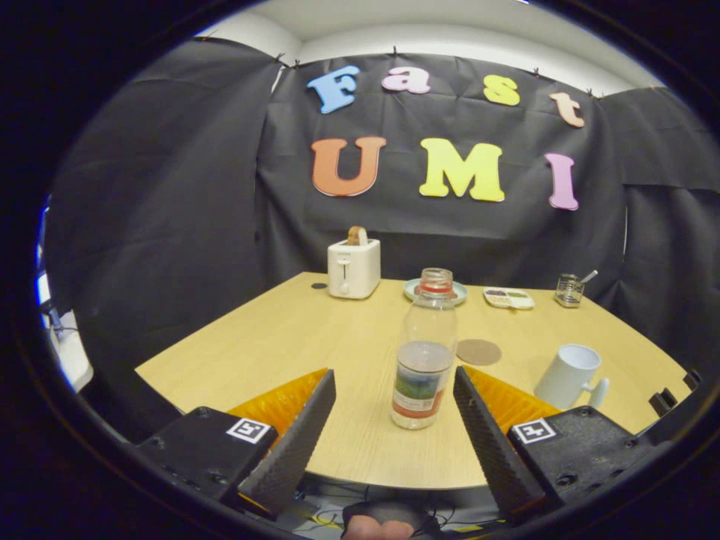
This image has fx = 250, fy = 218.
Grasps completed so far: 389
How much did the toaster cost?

I can't tell its price.

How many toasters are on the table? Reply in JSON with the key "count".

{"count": 1}

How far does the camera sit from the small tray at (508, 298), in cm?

63.3

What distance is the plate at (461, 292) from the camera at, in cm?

68.4

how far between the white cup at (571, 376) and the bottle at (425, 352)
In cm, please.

22.8

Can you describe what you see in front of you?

I see a light wooden table with a clear bottle, a mug, a toaster and some dishes on it, in front of black sheets with colourful letters on them.

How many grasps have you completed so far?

389 grasps

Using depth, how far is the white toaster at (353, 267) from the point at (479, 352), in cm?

40.1

